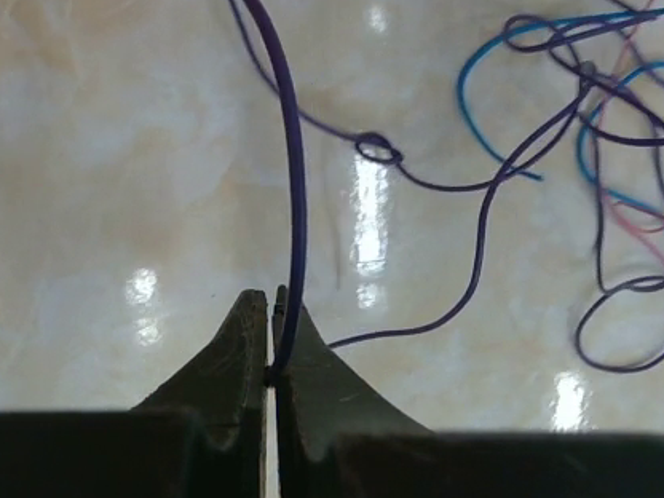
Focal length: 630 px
**The spot at (x=200, y=275) — depth? Use a full sentence.**
In camera coordinates, the spot at (x=200, y=275) has a depth of 194 millimetres.

**depth of the spot at (x=589, y=104)
Use a full sentence.**
The spot at (x=589, y=104) lies at roughly 220 millimetres from the camera.

**Is the spot at (x=77, y=407) nearer than 150 millimetres to the camera or not? Yes or no?**
no

**Give the 3D distance separating the spot at (x=77, y=407) and the spot at (x=26, y=26). Use a full sentence.**
distance from the spot at (x=77, y=407) to the spot at (x=26, y=26) is roughly 118 millimetres

**From the camera's point of view, which is nearer: the spot at (x=26, y=26) or the spot at (x=600, y=320)? Use a full sentence.**
Of the spot at (x=26, y=26) and the spot at (x=600, y=320), nearest the camera position is the spot at (x=26, y=26).

